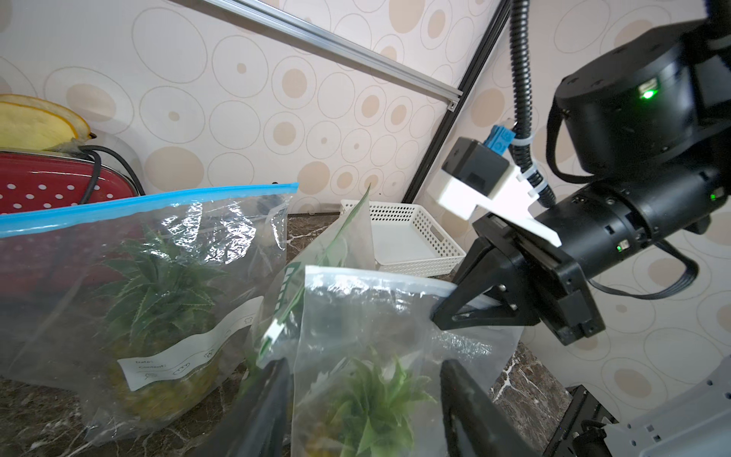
Guess how far the point at 189,275 is from the lens. (in cm) A rough figure will do. Leave out the unit.
=> 23
Taking depth into account, what's the distance between the point at 218,385 and the point at 189,275? (in cm) A rough figure will do. Leave out the unit.
=> 24
Let me check the distance from the point at 597,105 to the point at 242,232. (in cm) A rough figure will do. Leave out the unit.
=> 29
How much extra distance from the camera does the point at 79,331 have compared with the point at 597,105? (in cm) A rough figure will do. Leave out the unit.
=> 4
